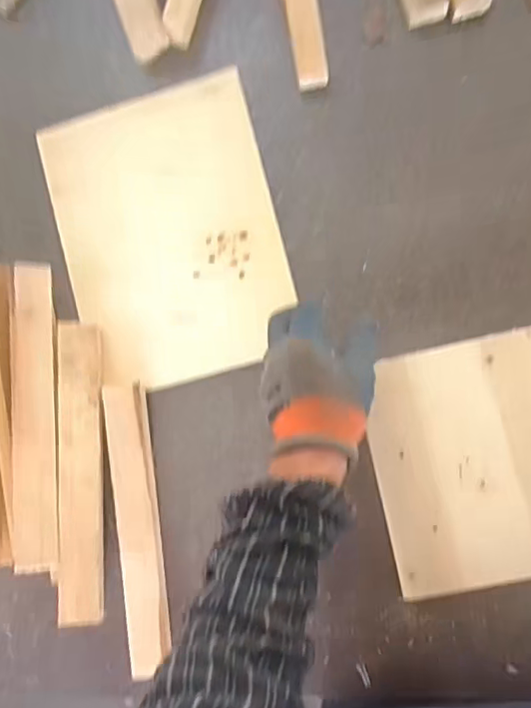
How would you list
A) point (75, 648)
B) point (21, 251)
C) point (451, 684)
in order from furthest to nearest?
point (21, 251)
point (75, 648)
point (451, 684)

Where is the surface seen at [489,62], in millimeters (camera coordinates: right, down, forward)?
(229, -290, 598)

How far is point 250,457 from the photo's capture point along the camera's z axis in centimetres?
57.0

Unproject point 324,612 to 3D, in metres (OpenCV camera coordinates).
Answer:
(0.060, 0.261, 0.533)

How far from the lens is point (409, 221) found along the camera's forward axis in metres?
0.581

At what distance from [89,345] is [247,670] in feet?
1.237

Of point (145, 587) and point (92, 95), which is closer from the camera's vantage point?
point (145, 587)

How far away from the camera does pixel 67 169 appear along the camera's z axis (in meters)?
0.661

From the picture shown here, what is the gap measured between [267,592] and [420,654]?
0.827 feet

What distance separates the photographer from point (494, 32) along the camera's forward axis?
1.982ft

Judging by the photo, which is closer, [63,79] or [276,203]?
[276,203]

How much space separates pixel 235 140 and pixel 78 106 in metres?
0.184

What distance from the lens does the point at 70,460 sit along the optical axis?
57.0cm

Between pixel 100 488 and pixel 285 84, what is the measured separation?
0.465 meters

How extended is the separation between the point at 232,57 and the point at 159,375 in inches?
13.83

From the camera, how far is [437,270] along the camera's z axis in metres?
0.566

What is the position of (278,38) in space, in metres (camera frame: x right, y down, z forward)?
(0.018, -0.328, 0.649)

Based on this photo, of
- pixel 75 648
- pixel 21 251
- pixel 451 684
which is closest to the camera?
pixel 451 684

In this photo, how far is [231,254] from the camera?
0.611 metres

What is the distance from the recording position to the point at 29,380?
0.579m

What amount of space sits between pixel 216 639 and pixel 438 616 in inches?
10.77

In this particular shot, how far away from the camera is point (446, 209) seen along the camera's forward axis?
1.875 feet
